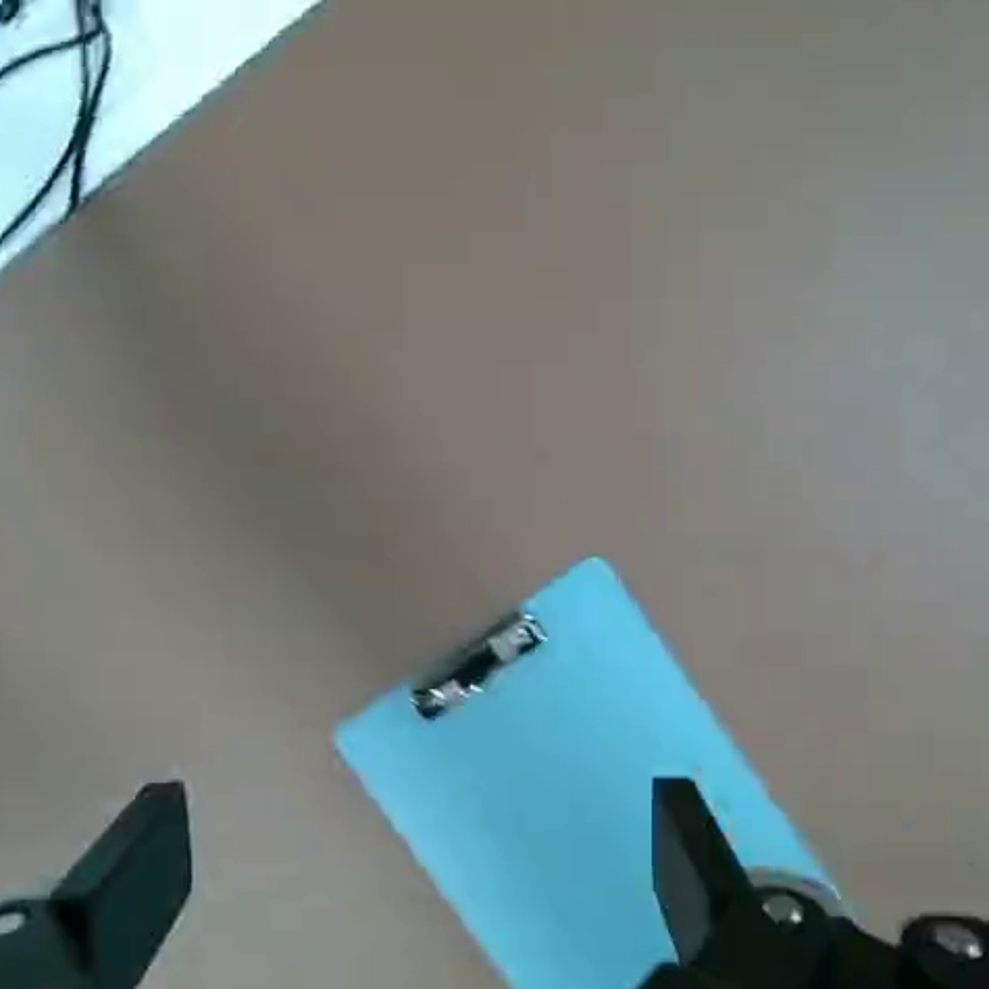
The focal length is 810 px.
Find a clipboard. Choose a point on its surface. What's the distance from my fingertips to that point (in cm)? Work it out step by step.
Where the fingertips would meet: at (427, 785), depth ~ 15.6 cm
Clipboard: at (513, 765), depth ~ 54.5 cm
Ahead = object depth - fingertip depth = 54.5 - 15.6 = 38.9 cm
Right of the fingertips ~ 3.7 cm
Down from the fingertips ~ 12.3 cm
Total distance = sqrt(ahead**2 + right**2 + down**2) = sqrt(38.9**2 + 3.7**2 + 12.3**2) = 41.0 cm
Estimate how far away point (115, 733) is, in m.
0.559
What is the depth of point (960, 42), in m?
0.497
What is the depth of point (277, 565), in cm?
54.5
